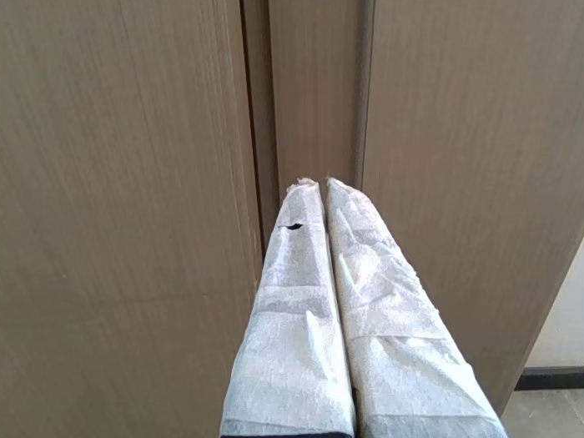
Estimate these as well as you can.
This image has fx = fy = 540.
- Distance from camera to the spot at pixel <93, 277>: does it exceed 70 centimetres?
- No
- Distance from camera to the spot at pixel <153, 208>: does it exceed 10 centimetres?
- Yes
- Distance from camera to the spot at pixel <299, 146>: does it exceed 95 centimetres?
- No
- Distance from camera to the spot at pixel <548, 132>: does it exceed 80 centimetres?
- No
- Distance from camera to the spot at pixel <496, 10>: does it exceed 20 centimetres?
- Yes
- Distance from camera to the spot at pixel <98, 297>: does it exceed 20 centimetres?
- Yes
